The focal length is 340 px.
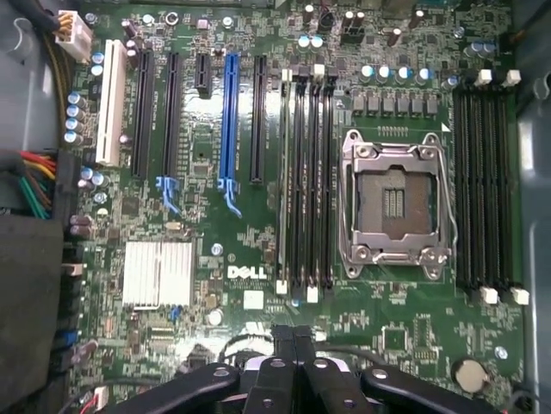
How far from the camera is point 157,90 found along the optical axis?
24.3cm

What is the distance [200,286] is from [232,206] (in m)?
0.06

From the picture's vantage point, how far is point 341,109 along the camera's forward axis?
0.24 meters

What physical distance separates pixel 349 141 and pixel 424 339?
14.6cm

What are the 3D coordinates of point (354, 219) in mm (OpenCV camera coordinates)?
(54, 6, 231)

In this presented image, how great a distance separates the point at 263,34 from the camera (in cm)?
24.8

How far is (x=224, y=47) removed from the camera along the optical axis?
24.7 cm

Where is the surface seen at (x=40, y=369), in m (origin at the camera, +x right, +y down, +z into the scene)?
(-0.135, 0.091, 0.192)

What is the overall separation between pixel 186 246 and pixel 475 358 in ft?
0.69

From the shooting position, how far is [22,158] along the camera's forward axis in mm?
191

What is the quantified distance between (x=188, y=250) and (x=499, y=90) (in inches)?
9.46

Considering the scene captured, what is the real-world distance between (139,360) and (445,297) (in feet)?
0.70

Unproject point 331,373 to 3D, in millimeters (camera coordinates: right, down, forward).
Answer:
(16, 46, 95)

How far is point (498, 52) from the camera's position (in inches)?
9.78

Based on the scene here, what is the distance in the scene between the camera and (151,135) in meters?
0.24

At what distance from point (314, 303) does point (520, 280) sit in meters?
0.14

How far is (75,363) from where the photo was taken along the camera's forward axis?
0.22m

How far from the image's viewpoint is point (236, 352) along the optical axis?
8.88 inches
